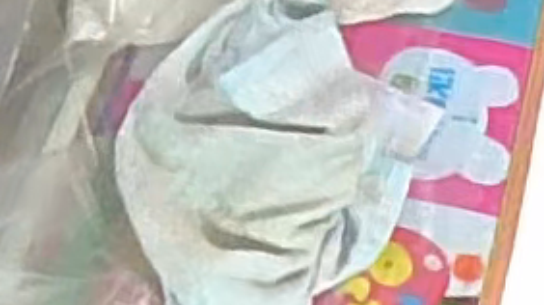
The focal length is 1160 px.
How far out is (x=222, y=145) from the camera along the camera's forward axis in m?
1.009

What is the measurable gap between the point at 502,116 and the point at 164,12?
32.6 centimetres

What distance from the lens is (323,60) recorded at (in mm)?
1047

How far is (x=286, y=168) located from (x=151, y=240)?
0.418ft

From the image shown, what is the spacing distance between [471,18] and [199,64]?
0.862ft

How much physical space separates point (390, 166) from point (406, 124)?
45 millimetres

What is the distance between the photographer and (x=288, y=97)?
3.305 ft

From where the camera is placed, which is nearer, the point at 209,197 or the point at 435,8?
the point at 209,197

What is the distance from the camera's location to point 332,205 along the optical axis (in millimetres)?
978

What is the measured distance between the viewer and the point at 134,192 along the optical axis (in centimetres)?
102.0

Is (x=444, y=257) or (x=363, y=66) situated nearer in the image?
(x=444, y=257)

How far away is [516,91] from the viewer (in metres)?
1.059

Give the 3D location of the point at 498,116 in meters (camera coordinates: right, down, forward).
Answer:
(0.206, -0.033, 1.048)

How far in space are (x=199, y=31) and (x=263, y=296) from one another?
273 millimetres

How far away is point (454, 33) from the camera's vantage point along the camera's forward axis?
109.1 centimetres

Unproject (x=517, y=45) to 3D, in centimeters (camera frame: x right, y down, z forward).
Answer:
(23.2, -10.1, 108.4)

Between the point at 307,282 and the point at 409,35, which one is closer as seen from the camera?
the point at 307,282

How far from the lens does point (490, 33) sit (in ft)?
3.593

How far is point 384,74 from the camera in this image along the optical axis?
3.520ft

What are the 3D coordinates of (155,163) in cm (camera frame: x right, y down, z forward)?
(-10.2, 0.9, 102.2)

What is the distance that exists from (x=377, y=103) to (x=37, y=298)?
34.0 cm
